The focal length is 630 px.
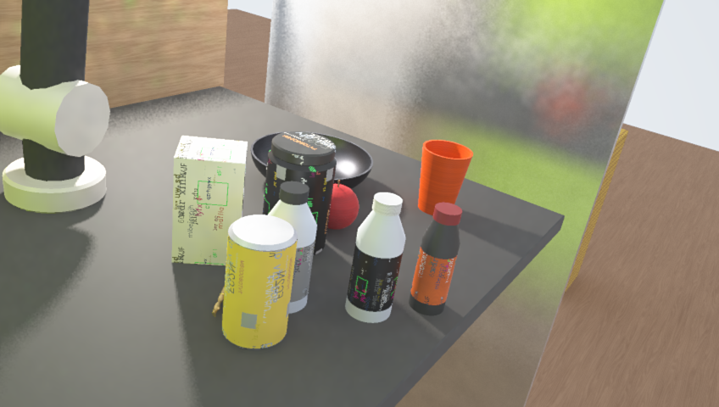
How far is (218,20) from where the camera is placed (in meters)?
1.32

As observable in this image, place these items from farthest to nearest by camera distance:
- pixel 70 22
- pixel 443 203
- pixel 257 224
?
1. pixel 70 22
2. pixel 443 203
3. pixel 257 224

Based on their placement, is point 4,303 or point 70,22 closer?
point 4,303

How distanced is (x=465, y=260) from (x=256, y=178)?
0.35m

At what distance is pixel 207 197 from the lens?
28.20 inches

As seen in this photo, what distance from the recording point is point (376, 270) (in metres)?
0.67

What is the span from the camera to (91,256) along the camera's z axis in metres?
0.74

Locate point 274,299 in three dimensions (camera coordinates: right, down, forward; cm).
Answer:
(-8.2, 9.2, 60.8)

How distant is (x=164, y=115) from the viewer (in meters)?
1.18

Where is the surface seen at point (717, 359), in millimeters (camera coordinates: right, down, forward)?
(1273, 556, 2253)

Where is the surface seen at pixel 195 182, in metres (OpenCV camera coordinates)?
(-0.183, -0.023, 0.706)

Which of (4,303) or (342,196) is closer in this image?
(4,303)

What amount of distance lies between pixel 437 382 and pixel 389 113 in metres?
0.66

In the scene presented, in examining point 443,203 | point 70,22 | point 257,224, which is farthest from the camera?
point 70,22

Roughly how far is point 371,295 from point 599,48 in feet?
2.25

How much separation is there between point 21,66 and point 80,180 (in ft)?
0.51

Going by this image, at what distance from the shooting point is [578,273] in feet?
8.76

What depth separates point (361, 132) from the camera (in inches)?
56.46

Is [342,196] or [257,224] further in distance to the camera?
[342,196]

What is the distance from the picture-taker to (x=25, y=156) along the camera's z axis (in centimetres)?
80.5

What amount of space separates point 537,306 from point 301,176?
0.76 metres

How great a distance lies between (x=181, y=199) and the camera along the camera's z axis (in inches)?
28.09

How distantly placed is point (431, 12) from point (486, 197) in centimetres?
42.3
